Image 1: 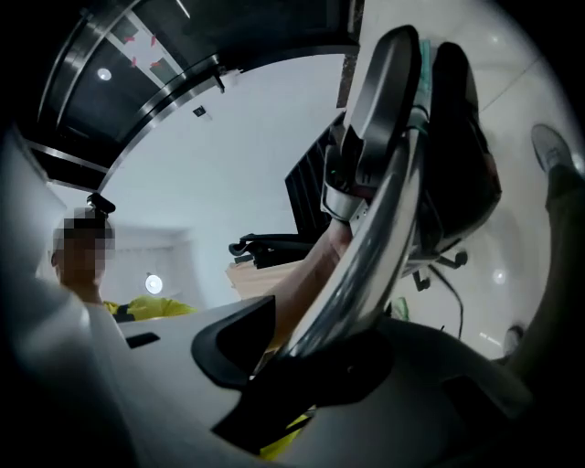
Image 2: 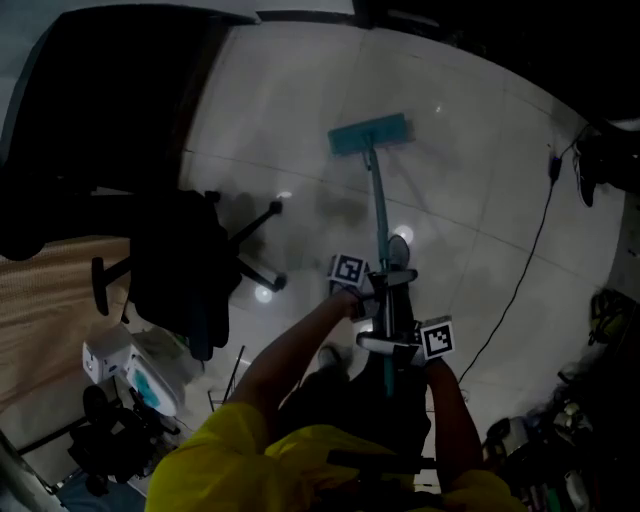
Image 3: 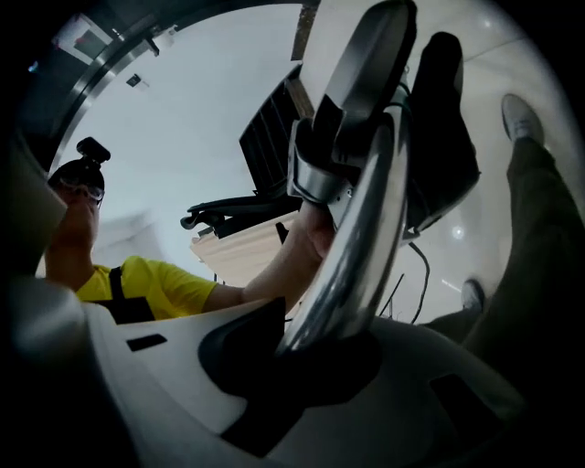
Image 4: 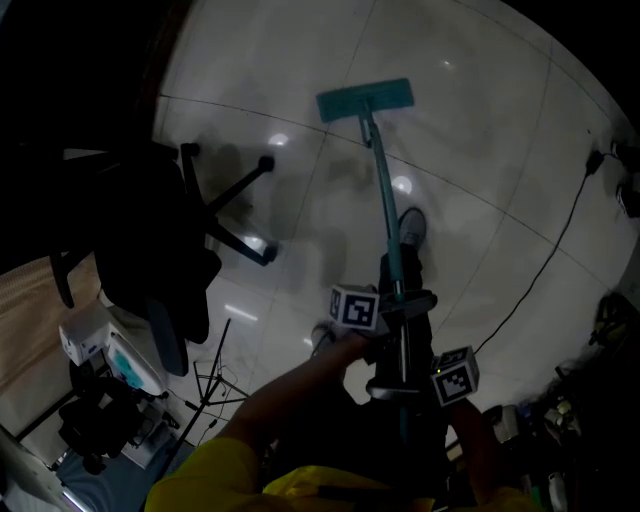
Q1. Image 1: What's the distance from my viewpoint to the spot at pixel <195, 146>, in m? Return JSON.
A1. {"result_m": 1.08}

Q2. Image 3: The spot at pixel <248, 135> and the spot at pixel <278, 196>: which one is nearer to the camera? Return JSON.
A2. {"result": "spot at pixel <278, 196>"}

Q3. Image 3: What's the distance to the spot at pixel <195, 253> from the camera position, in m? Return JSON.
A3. {"result_m": 1.32}

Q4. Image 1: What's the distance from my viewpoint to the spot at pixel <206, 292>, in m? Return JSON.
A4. {"result_m": 2.86}

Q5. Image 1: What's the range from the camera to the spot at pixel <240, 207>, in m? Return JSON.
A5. {"result_m": 2.39}

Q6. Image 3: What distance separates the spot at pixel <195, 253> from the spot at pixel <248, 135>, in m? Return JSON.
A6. {"result_m": 1.55}

